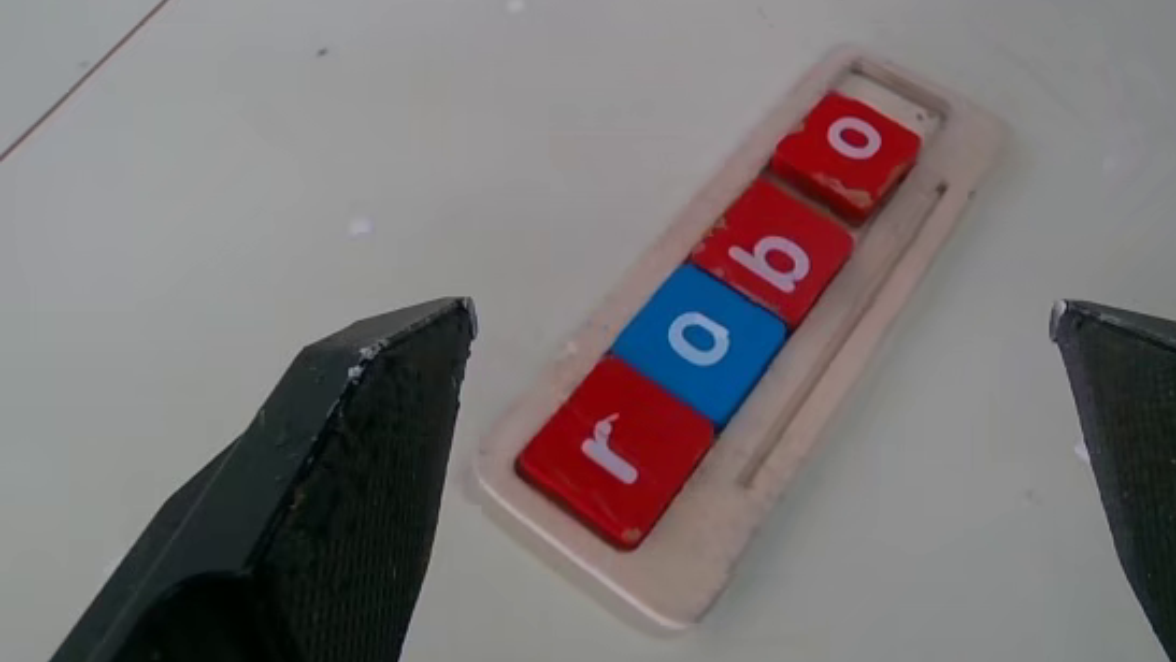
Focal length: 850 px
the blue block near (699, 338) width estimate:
3.1 cm
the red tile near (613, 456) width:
3.0 cm
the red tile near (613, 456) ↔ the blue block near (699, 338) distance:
3.4 cm
